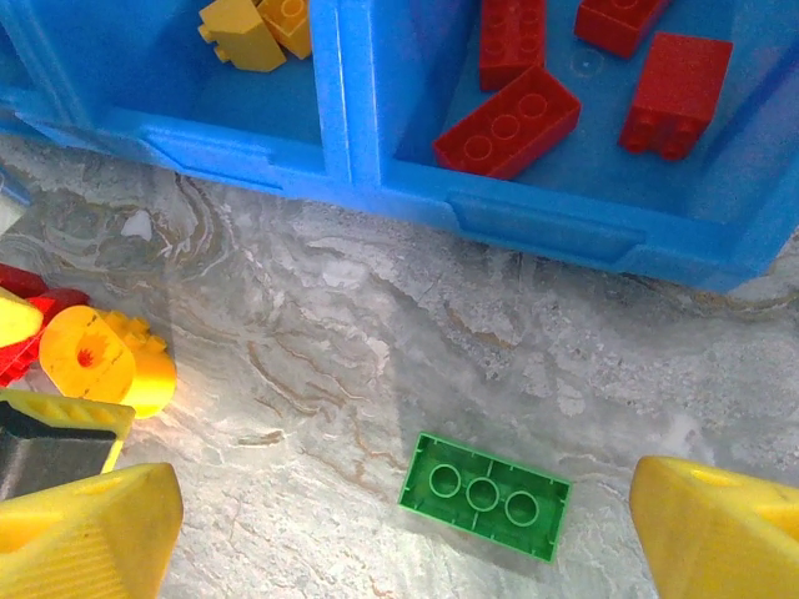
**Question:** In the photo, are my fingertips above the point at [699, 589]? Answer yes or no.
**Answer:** Yes.

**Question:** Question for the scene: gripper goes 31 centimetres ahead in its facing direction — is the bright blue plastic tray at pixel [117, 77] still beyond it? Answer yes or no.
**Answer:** No.

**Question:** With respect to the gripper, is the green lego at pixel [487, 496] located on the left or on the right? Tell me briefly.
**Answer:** I'd say right.

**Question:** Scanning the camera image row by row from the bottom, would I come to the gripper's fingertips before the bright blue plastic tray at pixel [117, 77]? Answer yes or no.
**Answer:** Yes.

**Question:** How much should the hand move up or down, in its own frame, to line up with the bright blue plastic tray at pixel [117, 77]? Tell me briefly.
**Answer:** It's 7.0 centimetres up.

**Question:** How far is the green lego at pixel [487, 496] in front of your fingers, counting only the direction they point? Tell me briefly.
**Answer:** Around 7.8 centimetres to go.

